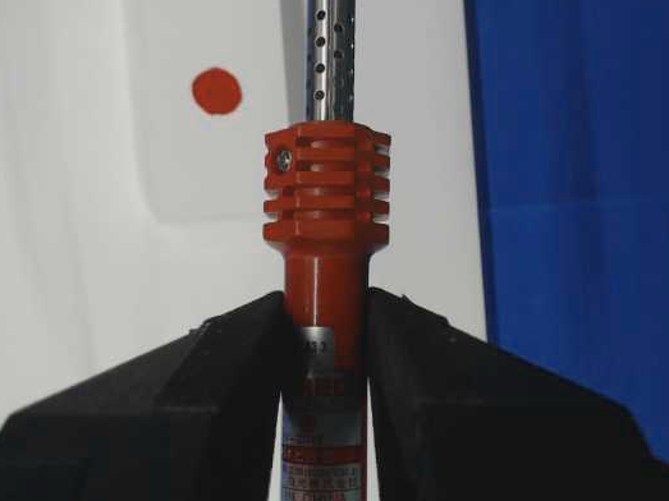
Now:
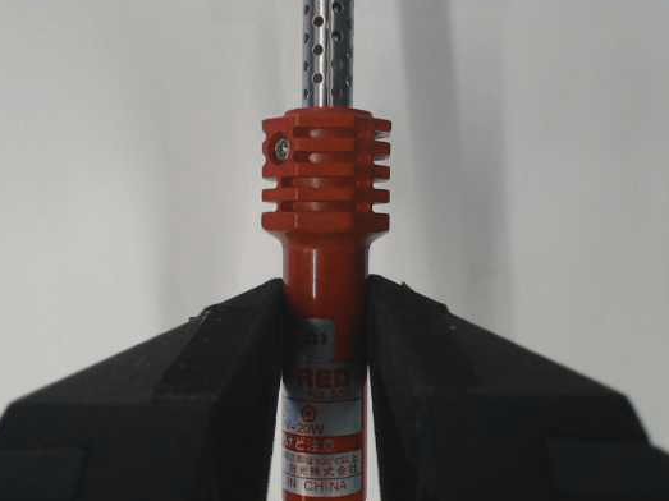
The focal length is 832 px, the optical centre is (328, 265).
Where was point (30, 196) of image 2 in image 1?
[45, 352]
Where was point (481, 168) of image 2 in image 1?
hidden
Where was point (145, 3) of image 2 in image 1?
[117, 235]
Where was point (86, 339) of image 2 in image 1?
hidden
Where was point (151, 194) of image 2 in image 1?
[121, 348]
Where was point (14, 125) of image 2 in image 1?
[37, 310]
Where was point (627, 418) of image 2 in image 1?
on the gripper
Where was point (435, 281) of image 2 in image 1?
hidden
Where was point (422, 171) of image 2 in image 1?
hidden
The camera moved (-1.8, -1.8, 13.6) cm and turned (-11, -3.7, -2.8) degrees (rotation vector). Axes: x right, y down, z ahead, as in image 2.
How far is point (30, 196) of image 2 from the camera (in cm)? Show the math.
Match in image 1: (45, 352)
Lens distortion: small
Without the rotation = (45, 352) rotated by (11, 3.7, 2.8) degrees = (104, 179)
Parallax in x = 104 − 30 = 74 px
Pixels from centre = 104 − 328 = -224 px
Depth = (focal length × move right − pixels from centre × move ahead) / parallax = (832 × (-1.8) − (-224) × 13.6) / 74 = (-1497.6 − (-3046.4)) / 74 = 1548.8 / 74 = 20.9 cm
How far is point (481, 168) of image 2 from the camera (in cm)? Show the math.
Match in image 1: hidden, so can't triangulate
Depth by eye ≈ 22.2 cm
